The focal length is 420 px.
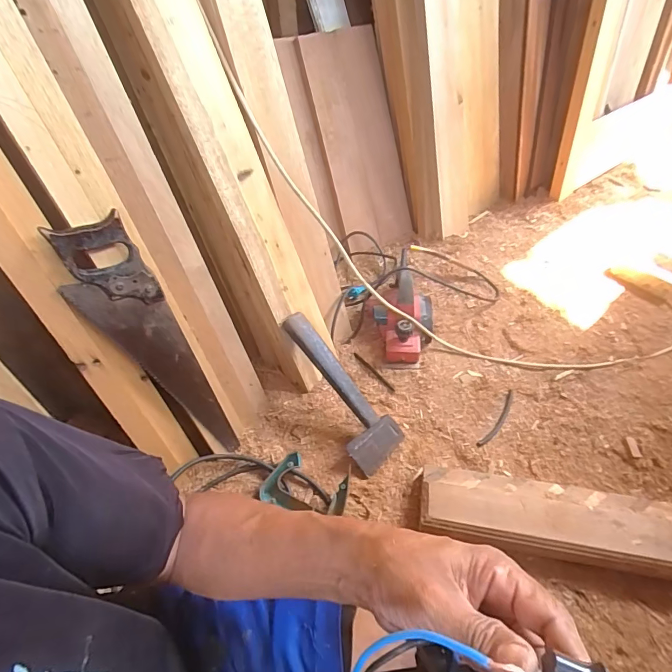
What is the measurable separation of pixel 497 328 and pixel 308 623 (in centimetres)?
85.2

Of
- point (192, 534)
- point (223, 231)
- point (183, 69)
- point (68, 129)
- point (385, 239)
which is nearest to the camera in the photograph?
point (192, 534)

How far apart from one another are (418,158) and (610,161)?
90.3 centimetres

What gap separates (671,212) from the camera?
142.6 centimetres

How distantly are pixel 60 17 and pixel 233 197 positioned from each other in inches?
12.37

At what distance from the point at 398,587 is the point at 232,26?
814 millimetres

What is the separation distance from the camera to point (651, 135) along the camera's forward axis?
161.3 centimetres

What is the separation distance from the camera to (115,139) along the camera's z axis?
0.538m

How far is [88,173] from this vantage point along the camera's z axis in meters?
0.528

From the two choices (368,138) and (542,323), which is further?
(368,138)

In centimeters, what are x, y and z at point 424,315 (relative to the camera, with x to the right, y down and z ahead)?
(21.4, -5.0, 100.2)

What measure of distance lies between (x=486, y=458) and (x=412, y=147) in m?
1.025

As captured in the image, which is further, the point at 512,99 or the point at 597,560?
the point at 512,99

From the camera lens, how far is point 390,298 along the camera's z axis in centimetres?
99.5

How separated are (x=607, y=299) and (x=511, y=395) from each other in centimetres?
49.2

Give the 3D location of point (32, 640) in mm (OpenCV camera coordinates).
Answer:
(-172, 172, 236)

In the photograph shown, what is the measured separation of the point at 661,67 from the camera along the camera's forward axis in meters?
1.723

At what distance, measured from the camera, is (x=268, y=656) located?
0.380 metres

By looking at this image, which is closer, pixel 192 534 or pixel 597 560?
pixel 192 534

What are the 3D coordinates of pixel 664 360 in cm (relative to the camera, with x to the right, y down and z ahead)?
(78.8, 5.8, 100.1)

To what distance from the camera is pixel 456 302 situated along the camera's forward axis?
1127mm

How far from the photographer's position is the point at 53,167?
0.502 m

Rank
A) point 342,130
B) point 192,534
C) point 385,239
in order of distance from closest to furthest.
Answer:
point 192,534
point 342,130
point 385,239
